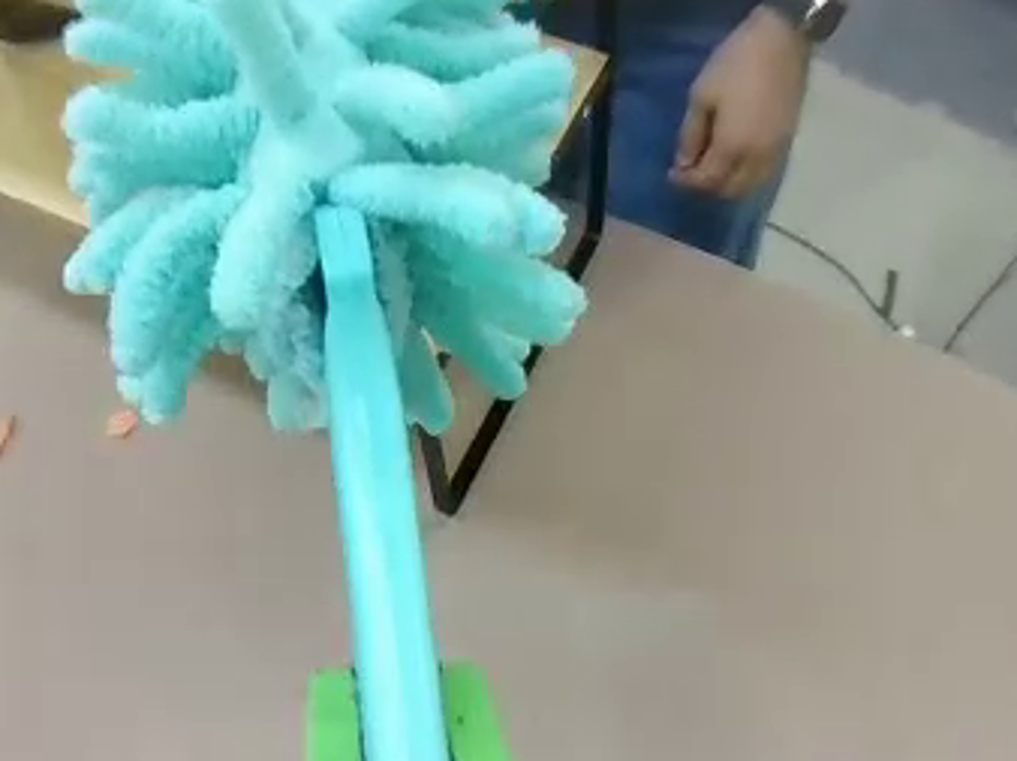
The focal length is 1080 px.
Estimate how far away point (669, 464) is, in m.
0.584
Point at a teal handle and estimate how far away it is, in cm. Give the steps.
Location: (395, 654)
Opposite edges: (356, 661), (437, 652)
Apparent size = sqrt((437 - 356)^2 + (661 - 652)^2) = 81 px
Real size: about 1.0 cm
Depth = focal length * real size / apparent size = 1080 * 1.0 / 81 = 13.3 cm
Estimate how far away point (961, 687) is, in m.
0.508
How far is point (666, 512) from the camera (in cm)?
57.2
